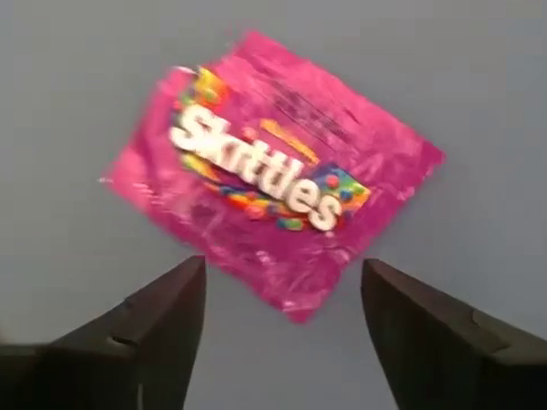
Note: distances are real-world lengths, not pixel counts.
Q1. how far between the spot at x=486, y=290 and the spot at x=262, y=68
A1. The vector from the spot at x=486, y=290 to the spot at x=262, y=68 has a length of 4.2 inches.

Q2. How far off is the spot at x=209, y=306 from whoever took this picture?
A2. From the lens, the spot at x=209, y=306 is about 5.4 inches away.

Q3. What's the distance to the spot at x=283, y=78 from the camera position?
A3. The spot at x=283, y=78 appears at a camera distance of 4.7 inches.

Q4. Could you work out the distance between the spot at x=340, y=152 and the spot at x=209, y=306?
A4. The estimated distance from the spot at x=209, y=306 to the spot at x=340, y=152 is 2.9 inches.

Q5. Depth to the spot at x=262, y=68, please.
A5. Along the camera's viewing axis, the spot at x=262, y=68 is 4.7 inches out.

